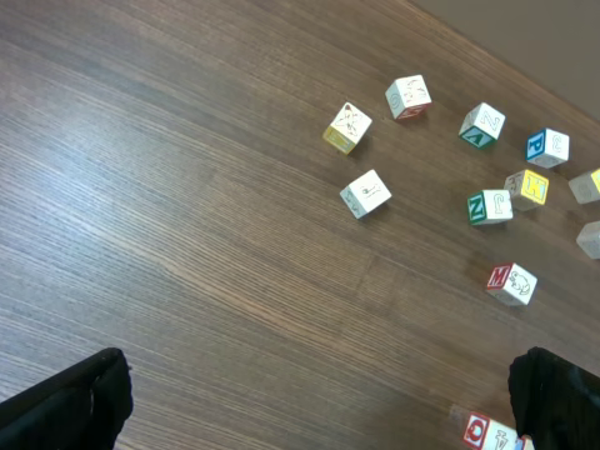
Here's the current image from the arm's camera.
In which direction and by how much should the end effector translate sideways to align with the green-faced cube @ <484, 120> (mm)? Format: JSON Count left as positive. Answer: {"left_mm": -158}
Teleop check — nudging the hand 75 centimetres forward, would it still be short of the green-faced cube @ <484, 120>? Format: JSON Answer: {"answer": false}
